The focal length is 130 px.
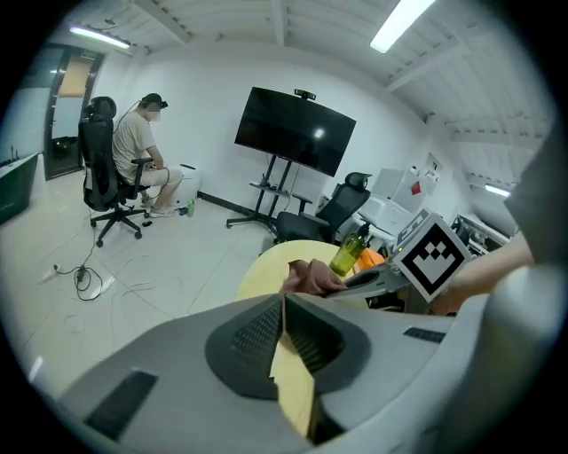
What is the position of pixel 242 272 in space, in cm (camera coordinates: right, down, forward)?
(-47.3, 51.9, 138.4)

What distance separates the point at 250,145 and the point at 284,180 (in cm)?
74.0

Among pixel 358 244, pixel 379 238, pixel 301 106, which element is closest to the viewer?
pixel 358 244

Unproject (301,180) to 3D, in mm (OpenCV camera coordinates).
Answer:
(284, -827, 2337)

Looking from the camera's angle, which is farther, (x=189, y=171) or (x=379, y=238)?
(x=189, y=171)

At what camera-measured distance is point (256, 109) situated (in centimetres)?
149.8

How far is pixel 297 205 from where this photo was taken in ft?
8.249

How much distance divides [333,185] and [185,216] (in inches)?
102.11

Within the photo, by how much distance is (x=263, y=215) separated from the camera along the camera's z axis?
2.577 m

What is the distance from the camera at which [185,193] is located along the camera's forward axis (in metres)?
1.967

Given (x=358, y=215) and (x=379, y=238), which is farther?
(x=358, y=215)

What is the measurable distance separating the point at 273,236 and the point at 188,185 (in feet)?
5.816

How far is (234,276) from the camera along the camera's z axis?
130.2 cm

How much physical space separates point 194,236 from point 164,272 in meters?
0.653

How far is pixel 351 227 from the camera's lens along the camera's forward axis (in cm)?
205.9

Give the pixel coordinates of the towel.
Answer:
[311,277]

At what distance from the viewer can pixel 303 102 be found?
1.443 m

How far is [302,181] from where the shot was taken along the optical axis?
234.4 cm
